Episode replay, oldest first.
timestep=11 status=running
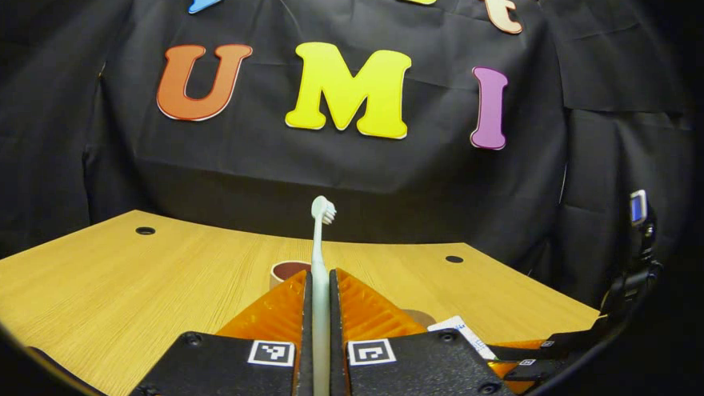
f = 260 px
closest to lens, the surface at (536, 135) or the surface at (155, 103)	The surface at (155, 103)
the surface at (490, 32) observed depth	66 centimeters
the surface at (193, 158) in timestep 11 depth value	61 centimeters
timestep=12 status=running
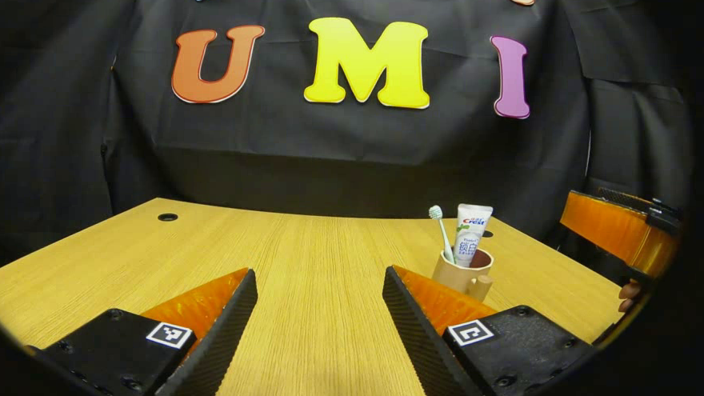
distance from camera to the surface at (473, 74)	66 centimeters
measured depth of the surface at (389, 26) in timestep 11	64 centimeters
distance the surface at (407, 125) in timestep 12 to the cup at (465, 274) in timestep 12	52 centimeters
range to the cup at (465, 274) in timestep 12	31 centimeters
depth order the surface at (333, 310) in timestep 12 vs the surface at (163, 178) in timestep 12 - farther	The surface at (163, 178) in timestep 12
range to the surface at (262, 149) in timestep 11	65 centimeters
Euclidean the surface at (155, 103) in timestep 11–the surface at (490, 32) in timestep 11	121 centimeters
